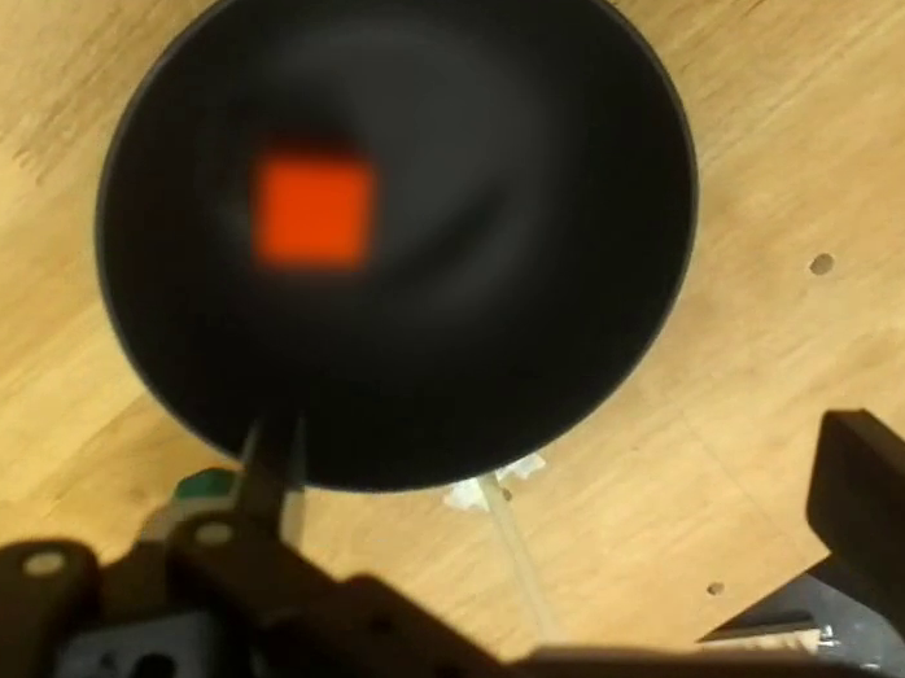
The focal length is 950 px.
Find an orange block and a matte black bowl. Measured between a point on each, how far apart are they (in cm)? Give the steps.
Orange block: at (311, 186), depth: about 30.2 cm
Matte black bowl: at (420, 49), depth: about 30.1 cm
Difference in the image plane: about 5.5 cm
Depth difference = 30.2 - 30.1 = 0.1 cm
Total distance = sqrt(difference in the image plane^2 + depth difference^2) = sqrt(5.5^2 + 0.1^2) = 5.5 cm
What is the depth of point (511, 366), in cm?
33.9
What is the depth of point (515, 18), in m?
0.280
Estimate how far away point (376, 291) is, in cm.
34.3
